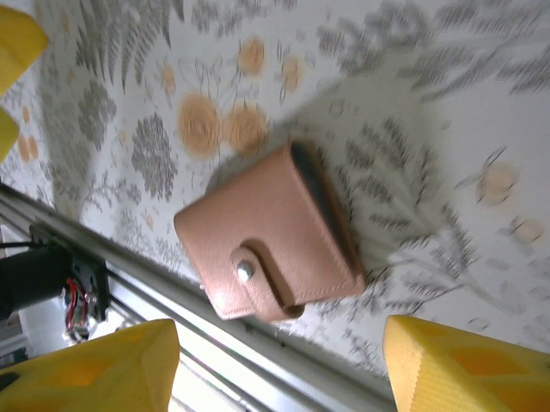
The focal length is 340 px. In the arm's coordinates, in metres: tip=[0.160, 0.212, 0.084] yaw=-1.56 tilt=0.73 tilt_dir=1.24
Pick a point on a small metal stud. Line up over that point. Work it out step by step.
Small metal stud: at (245, 270)
Where the gripper would land: (387, 257)
Gap right in the image ≈ -0.062 m
Gap up in the image ≈ -0.013 m
Image right, in the arm's axes = (cos(yaw), sin(yaw)) = (cos(-1.56), sin(-1.56)) = (0.011, -1.000)
Image up, in the arm's axes = (-sin(yaw), cos(yaw)) = (1.000, 0.011)
Move = gap right × image right + gap up × image up = -0.062 × (0.011, -1.000) + (-0.013) × (1.000, 0.011) = (-0.014, 0.062) m
Target = tip + move = (0.160, 0.212) + (-0.014, 0.062) = (0.146, 0.274) m
Length of the move = √((-0.014)² + 0.062²) = 0.064 m
Lined up already (within 0.02 m)? 0.064 ≥ 0.02, so no
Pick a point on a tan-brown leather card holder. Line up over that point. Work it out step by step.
Tan-brown leather card holder: at (266, 239)
Where the gripper would land: (387, 257)
Gap right in the image ≈ -0.051 m
Gap up in the image ≈ 0.004 m
Image right, in the arm's axes = (cos(yaw), sin(yaw)) = (cos(-1.56), sin(-1.56)) = (0.011, -1.000)
Image up, in the arm's axes = (-sin(yaw), cos(yaw)) = (1.000, 0.011)
Move = gap right × image right + gap up × image up = -0.051 × (0.011, -1.000) + 0.004 × (1.000, 0.011) = (0.003, 0.051) m
Target = tip + move = (0.160, 0.212) + (0.003, 0.051) = (0.163, 0.263) m
Length of the move = √(0.003² + 0.051²) = 0.051 m
Lined up already (within 0.02 m)? 0.051 ≥ 0.02, so no
